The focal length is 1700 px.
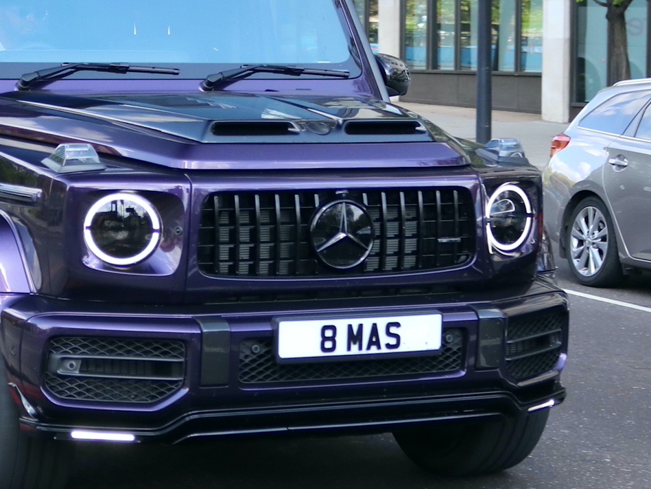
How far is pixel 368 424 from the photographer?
528cm

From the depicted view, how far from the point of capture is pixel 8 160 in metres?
5.49

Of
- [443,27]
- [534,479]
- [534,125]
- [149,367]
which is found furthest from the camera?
[443,27]

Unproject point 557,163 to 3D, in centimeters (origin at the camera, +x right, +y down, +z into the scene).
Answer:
(170, -60, 1256)

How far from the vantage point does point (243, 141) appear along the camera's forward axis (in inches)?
206

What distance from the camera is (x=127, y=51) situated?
645 centimetres

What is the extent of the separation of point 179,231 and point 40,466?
0.99m

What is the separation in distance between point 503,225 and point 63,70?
6.00ft

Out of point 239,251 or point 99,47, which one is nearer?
point 239,251

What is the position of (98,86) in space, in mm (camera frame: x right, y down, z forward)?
(-841, -583, 6234)

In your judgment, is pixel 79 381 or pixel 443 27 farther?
pixel 443 27

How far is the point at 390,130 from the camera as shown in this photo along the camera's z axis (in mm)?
5540

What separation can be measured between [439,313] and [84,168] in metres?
1.20

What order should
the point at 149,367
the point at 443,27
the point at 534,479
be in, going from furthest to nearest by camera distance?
the point at 443,27, the point at 534,479, the point at 149,367

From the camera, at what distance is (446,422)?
5425 mm

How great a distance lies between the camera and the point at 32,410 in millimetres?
5140

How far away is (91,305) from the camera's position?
515 centimetres

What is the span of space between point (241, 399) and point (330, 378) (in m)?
0.30

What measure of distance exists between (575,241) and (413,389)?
7262mm

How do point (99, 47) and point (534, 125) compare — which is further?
point (534, 125)

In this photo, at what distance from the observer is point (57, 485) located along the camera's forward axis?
557 cm

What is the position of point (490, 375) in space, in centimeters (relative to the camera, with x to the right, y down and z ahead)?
(52, 41, 542)

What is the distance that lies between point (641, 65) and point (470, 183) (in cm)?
2360
